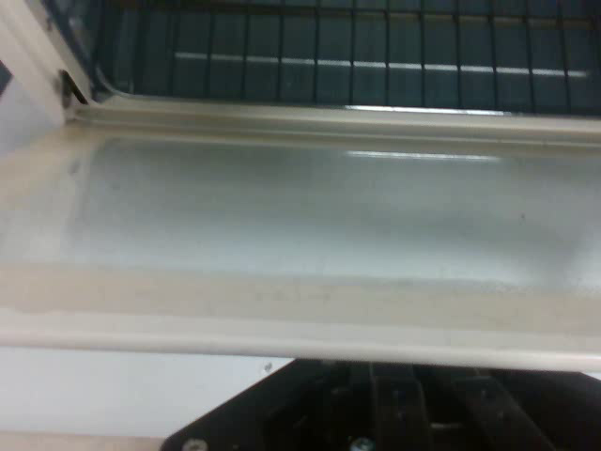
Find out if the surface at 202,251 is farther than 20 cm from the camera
Yes
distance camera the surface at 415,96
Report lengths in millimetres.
About 387 mm
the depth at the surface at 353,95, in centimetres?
About 38.6 cm
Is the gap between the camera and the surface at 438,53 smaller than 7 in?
No
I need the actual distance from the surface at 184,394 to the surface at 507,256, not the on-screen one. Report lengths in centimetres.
About 22.1 cm
